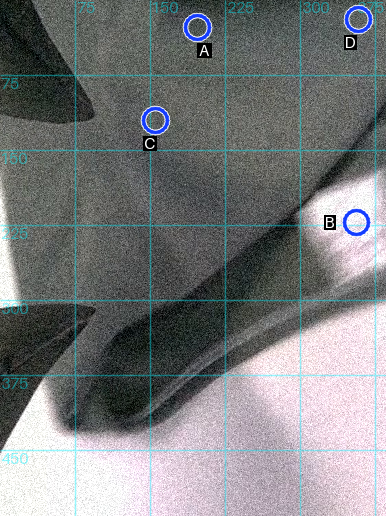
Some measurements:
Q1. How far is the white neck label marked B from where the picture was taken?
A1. around 8.2 in

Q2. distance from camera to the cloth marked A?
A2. around 9.4 in

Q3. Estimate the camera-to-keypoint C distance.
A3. around 9.2 in

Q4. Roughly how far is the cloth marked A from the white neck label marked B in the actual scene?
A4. around 4.4 in

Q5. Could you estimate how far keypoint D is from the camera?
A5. around 8.8 in

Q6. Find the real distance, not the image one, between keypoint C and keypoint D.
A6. around 3.7 in

